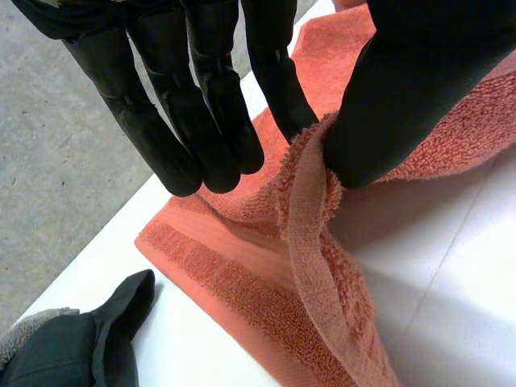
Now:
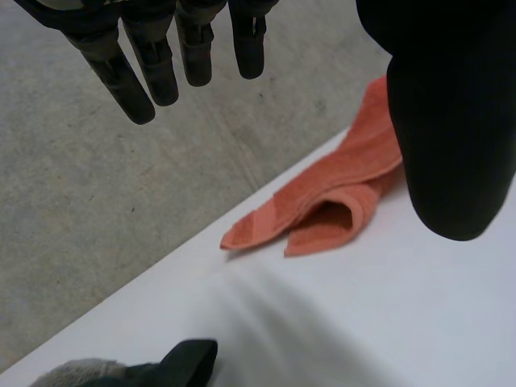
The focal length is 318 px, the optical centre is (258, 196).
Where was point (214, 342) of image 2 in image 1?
[150, 270]
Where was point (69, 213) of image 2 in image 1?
out of view
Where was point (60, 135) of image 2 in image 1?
out of view
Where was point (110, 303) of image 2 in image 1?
[67, 274]
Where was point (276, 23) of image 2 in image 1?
out of view
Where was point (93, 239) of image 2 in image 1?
[30, 221]
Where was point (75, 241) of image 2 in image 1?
[11, 226]
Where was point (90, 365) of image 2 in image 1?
[45, 315]
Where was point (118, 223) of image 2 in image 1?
[51, 200]
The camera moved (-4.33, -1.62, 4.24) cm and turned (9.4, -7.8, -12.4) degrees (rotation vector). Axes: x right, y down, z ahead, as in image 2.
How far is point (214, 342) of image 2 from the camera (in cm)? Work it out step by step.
In image 1: (150, 270)
Lens distortion: small
With the camera's turn undone = (150, 270) rotated by (-9.4, 7.8, 12.4) degrees = (173, 302)
Shift in x = 173 − 214 = -41 px
Pixels from centre = 173 − 258 = -85 px
Depth = (focal length × move right − pixels from centre × move ahead) / shift = (318 × (-4.33) − (-85) × 4.24) / (-41) = (-1376.94 − (-360.4)) / (-41) = -1016.54 / (-41) = 24.8 cm
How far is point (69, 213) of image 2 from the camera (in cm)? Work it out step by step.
In image 1: out of view, so can't triangulate
Depth ≈ 49.3 cm
